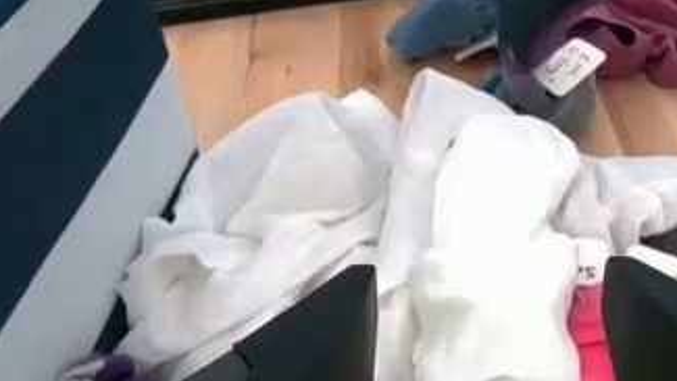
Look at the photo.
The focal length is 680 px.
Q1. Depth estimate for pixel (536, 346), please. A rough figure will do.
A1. In camera coordinates, pixel (536, 346) has a depth of 27 centimeters.

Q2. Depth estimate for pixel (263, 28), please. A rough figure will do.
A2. In camera coordinates, pixel (263, 28) has a depth of 73 centimeters.

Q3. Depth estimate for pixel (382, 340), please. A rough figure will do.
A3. In camera coordinates, pixel (382, 340) has a depth of 31 centimeters.

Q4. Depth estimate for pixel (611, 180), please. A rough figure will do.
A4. In camera coordinates, pixel (611, 180) has a depth of 37 centimeters.

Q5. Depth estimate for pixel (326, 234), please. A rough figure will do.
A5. In camera coordinates, pixel (326, 234) has a depth of 39 centimeters.

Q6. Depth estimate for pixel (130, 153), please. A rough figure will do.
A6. In camera coordinates, pixel (130, 153) has a depth of 37 centimeters.

